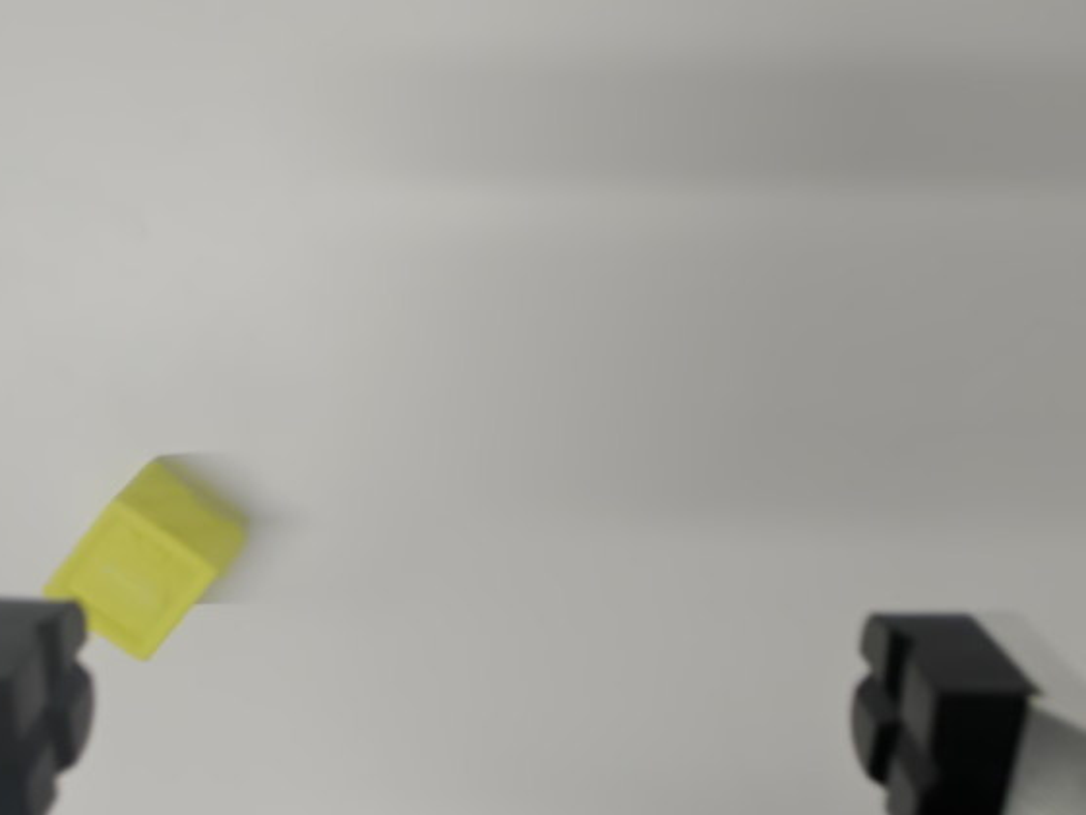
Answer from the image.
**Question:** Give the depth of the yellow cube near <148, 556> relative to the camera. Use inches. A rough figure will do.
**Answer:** It's roughly 16 in from the lens.

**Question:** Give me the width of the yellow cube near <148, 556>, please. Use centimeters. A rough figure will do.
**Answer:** About 5 cm, judging by the image.

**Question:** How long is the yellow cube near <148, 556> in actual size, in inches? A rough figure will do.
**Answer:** It comes to about 3 in.

